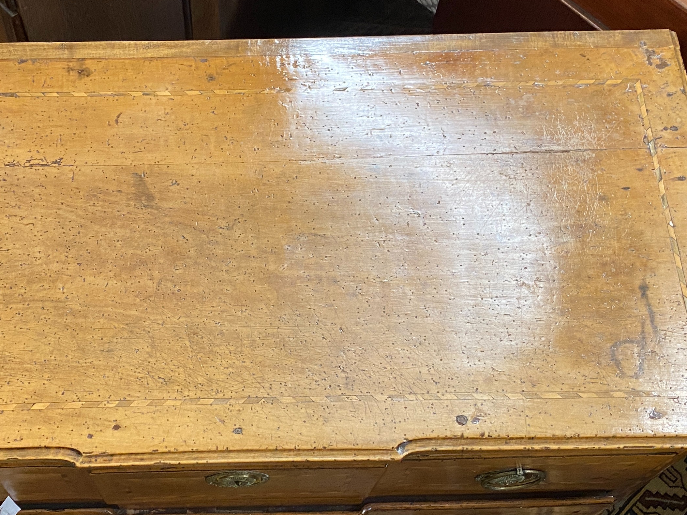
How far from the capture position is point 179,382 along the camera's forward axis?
1.08 metres

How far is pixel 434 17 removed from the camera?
202 centimetres

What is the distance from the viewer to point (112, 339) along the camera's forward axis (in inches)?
43.2

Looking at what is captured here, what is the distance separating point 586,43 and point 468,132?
0.80ft

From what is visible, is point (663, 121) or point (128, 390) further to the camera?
point (663, 121)

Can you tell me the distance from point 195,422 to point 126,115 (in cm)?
47

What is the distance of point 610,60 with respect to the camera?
1362 mm

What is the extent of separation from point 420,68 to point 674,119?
0.37 metres

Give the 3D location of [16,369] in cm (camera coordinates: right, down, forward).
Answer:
(-42, 14, 106)

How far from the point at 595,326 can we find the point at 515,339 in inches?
4.3

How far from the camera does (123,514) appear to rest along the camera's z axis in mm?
1291

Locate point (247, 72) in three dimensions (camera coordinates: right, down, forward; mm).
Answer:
(-146, -276, 1300)

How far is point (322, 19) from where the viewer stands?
231 centimetres

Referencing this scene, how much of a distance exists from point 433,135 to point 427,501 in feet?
1.83

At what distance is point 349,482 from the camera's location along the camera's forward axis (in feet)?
3.99

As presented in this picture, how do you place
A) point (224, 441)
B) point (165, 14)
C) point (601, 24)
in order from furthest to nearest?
point (165, 14) > point (601, 24) > point (224, 441)

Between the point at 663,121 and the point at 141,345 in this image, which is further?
the point at 663,121

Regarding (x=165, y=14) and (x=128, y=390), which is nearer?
(x=128, y=390)

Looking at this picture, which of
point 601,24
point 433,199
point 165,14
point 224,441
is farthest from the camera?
point 165,14

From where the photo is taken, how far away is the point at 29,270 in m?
1.13

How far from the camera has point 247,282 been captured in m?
1.15

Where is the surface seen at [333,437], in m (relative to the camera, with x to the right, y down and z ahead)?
(-0.01, 0.22, 1.07)

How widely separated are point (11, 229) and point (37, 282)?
90 millimetres
